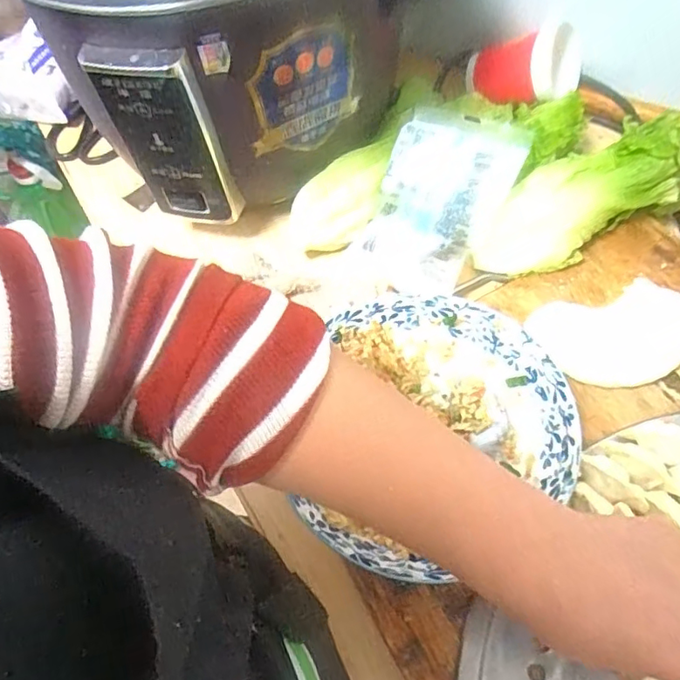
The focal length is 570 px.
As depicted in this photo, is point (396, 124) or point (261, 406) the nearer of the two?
point (261, 406)

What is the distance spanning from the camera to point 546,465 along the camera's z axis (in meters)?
0.386

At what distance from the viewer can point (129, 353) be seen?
0.701ft

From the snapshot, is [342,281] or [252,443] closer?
[252,443]

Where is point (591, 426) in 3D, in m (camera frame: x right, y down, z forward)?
(0.179, 0.062, 0.420)

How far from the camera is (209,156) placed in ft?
1.473

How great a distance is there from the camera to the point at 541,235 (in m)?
0.468

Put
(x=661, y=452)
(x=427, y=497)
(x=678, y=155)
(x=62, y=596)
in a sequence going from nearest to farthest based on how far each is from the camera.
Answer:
(x=62, y=596) < (x=427, y=497) < (x=661, y=452) < (x=678, y=155)

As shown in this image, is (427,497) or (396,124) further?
(396,124)

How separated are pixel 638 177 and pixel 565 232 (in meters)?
0.068

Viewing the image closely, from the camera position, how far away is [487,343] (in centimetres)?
43.4

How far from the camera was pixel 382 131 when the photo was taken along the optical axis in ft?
1.777

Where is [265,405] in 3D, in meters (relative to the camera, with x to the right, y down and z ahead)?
(-0.030, 0.026, 0.223)

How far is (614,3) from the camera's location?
519mm

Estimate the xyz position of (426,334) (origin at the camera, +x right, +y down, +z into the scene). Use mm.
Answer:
(66, -4, 447)

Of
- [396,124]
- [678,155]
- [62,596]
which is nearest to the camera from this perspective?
[62,596]

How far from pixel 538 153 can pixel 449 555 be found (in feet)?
1.204

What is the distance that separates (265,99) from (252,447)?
0.980 ft

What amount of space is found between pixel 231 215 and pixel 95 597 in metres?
0.403

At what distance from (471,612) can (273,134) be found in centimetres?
37.2

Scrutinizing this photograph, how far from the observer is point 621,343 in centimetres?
43.1

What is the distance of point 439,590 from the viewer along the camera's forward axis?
367 mm

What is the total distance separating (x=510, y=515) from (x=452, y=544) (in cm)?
2.9
